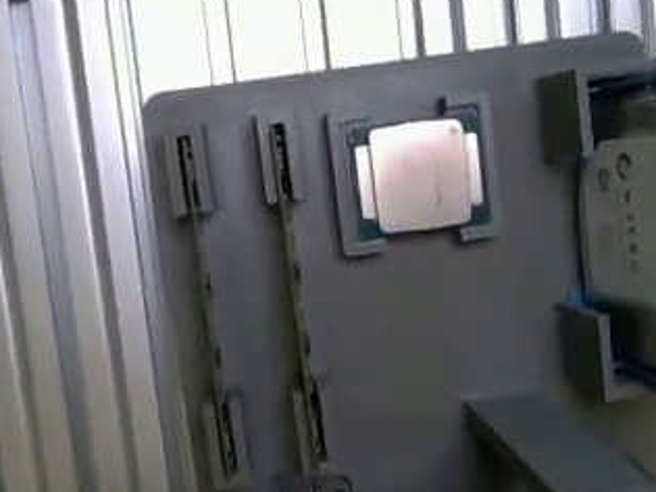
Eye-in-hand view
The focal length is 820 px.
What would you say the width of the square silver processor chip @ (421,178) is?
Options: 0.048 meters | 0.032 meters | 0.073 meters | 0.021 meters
0.048 meters
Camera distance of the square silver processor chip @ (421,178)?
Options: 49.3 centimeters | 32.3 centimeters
32.3 centimeters
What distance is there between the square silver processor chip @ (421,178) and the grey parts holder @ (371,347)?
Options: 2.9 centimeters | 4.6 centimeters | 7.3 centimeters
7.3 centimeters
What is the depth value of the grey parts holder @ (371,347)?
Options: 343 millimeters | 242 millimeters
343 millimeters
